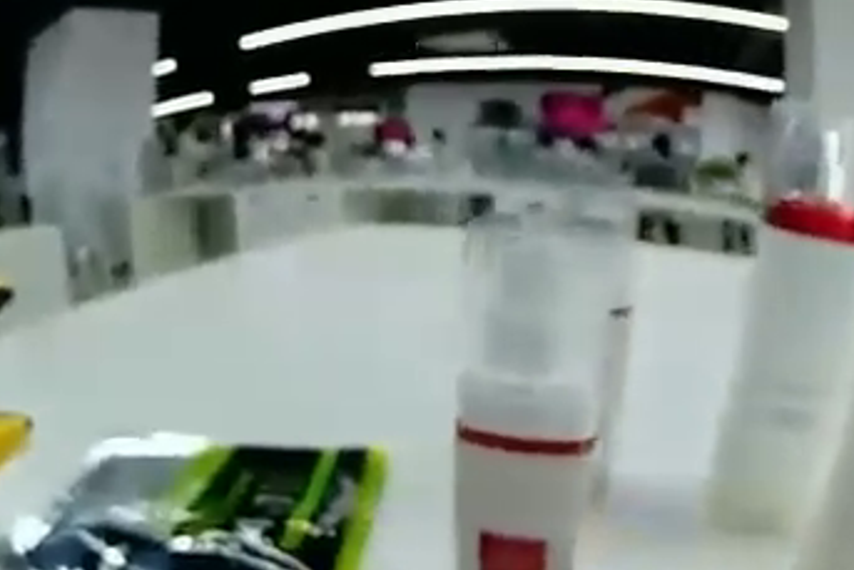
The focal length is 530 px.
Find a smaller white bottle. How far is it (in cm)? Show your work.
Position in the image: (529, 379)
Edges: (456, 449), (590, 456)
Size in the image = √((590 − 456)² + (456 − 449)²) = 134 px
Physical size ≈ 2.7 cm
Depth = focal length × physical size / size in the image = 530 × 2.7 / 134 = 10.7 cm
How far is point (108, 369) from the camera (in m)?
0.322
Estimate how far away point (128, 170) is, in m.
3.264
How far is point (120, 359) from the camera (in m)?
0.343
